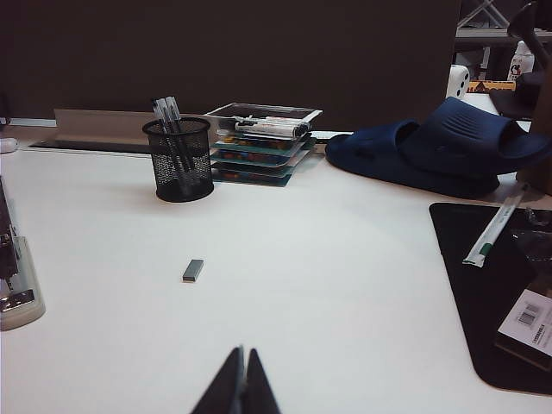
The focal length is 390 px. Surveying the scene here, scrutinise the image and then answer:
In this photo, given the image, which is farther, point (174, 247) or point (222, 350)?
point (174, 247)

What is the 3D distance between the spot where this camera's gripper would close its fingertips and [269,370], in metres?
0.21

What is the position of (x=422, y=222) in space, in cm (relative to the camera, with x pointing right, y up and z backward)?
(17.3, -2.1, -48.0)

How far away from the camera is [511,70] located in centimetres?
115.5

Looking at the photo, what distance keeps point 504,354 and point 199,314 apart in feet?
0.80

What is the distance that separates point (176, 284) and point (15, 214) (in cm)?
29.7

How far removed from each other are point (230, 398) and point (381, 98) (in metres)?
0.71

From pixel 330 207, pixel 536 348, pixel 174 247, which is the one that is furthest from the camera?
pixel 330 207

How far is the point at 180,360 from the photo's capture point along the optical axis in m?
0.30

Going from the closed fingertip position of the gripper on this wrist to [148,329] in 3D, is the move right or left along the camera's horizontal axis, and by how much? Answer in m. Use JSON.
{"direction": "left", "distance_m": 0.102}

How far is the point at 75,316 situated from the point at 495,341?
34.8 centimetres

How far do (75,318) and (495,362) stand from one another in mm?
341

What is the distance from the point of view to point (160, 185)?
1.820 ft

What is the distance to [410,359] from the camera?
296 mm

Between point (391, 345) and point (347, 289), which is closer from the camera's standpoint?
point (391, 345)

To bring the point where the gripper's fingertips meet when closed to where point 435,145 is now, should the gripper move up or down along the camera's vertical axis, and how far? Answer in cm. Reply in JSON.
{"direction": "up", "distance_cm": 11.9}

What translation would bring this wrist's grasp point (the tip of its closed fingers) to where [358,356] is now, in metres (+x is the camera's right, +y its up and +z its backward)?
(0.068, -0.078, -0.203)

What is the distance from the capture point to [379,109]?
28.75 inches

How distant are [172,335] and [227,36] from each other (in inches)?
23.10

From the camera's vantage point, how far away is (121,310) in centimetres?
35.3

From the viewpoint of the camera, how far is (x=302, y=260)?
0.41 meters

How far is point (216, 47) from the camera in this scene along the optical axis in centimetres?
74.3

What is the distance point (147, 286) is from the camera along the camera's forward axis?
382 millimetres

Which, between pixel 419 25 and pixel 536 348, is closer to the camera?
pixel 536 348

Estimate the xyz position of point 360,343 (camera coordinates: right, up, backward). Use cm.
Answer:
(6.3, -10.9, -31.1)

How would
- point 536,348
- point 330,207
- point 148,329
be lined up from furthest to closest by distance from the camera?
point 330,207 → point 148,329 → point 536,348

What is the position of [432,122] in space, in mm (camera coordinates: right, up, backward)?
(205, 112, -532)
